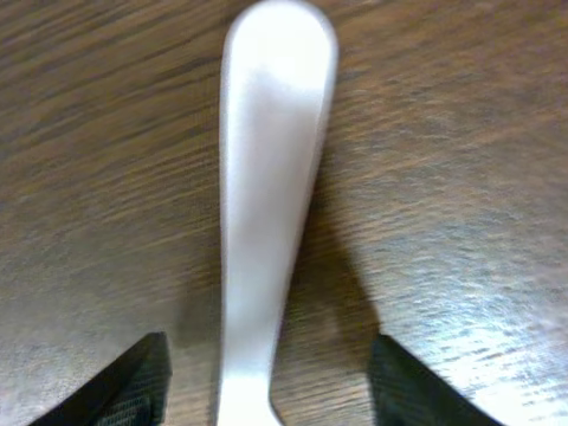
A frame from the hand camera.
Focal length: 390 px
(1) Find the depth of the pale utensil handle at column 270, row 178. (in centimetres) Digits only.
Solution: 8.9
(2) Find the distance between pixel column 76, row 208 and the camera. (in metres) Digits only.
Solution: 0.095
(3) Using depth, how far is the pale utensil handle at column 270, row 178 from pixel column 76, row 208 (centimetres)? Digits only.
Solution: 5.1
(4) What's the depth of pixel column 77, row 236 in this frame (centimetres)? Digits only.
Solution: 9.7
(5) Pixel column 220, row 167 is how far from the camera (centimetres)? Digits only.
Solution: 9.2
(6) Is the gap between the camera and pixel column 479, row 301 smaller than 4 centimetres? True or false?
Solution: false
